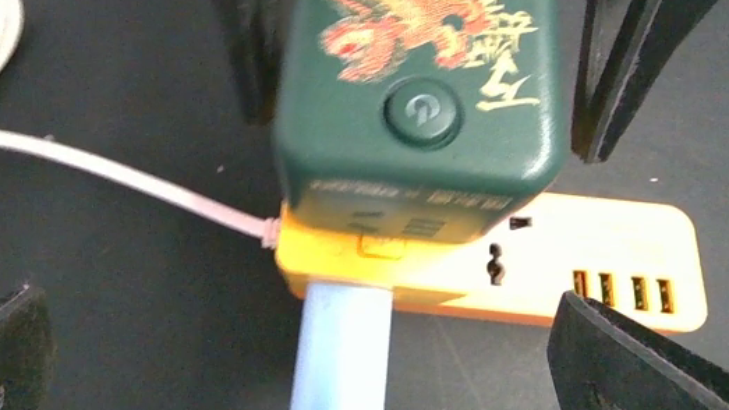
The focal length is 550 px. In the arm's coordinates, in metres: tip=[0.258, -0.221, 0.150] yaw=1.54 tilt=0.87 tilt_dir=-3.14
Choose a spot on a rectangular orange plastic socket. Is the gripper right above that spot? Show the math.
Rectangular orange plastic socket: at (612, 282)
Where the gripper would land: (311, 349)
Offset right in the image ~ 0.112 m
Offset up in the image ~ 0.027 m
Image right, in the arm's axes = (cos(yaw), sin(yaw)) = (cos(1.54), sin(1.54)) = (0.031, 1.000)
Image up, in the arm's axes = (-sin(yaw), cos(yaw)) = (-1.000, 0.031)
Move = offset right * image right + offset up * image up = 0.112 * (0.031, 1.000) + 0.027 * (-1.000, 0.031) = (-0.024, 0.113) m
Target = tip + move = (0.258, -0.221) + (-0.024, 0.113) = (0.234, -0.108) m
Length of the move = sqrt((-0.024)**2 + 0.113**2) = 0.116 m
Lined up (within 0.02 m)? 0.116 >= 0.02, so no
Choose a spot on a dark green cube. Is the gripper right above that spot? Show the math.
Dark green cube: at (417, 66)
Where the gripper would land: (311, 349)
Offset right in the image ~ 0.022 m
Offset up in the image ~ 0.050 m
Image right, in the arm's axes = (cos(yaw), sin(yaw)) = (cos(1.54), sin(1.54)) = (0.031, 1.000)
Image up, in the arm's axes = (-sin(yaw), cos(yaw)) = (-1.000, 0.031)
Move = offset right * image right + offset up * image up = 0.022 * (0.031, 1.000) + 0.050 * (-1.000, 0.031) = (-0.049, 0.024) m
Target = tip + move = (0.258, -0.221) + (-0.049, 0.024) = (0.209, -0.197) m
Length of the move = sqrt((-0.049)**2 + 0.024**2) = 0.055 m
Lined up (within 0.02 m)? 0.055 >= 0.02, so no
